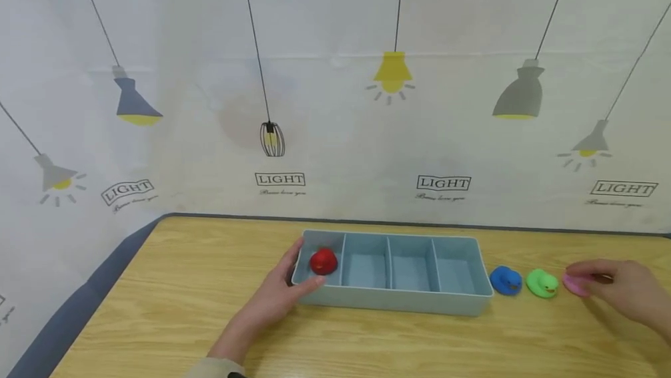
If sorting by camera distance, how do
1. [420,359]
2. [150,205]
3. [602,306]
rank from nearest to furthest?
[420,359], [602,306], [150,205]

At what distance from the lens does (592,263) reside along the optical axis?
49.6cm

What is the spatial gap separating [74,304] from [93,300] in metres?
0.025

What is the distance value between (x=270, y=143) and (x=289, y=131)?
42mm

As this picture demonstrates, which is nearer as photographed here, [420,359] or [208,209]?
[420,359]

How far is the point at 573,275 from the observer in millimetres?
533

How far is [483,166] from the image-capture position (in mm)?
566

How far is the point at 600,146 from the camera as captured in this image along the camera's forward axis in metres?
0.527

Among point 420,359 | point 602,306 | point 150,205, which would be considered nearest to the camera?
point 420,359

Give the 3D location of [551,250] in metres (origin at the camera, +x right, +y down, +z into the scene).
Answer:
(0.395, 0.125, 0.621)

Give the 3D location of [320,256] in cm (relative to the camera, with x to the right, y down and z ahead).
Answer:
(-2.6, 12.7, 56.5)

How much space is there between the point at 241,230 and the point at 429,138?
41.4cm

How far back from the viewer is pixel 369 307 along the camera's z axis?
1.714 feet

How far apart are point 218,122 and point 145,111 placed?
0.356 feet

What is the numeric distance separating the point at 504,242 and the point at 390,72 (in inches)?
16.33

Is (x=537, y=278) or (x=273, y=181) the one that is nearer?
(x=537, y=278)

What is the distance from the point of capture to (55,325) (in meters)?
0.502

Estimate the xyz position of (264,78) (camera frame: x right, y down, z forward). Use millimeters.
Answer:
(-106, -182, 495)

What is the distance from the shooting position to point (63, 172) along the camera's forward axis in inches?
20.09

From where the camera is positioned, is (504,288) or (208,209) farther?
(208,209)

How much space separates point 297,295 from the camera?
0.468 m

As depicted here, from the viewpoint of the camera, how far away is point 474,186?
1.947ft

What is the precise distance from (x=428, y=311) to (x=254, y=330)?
0.862 ft
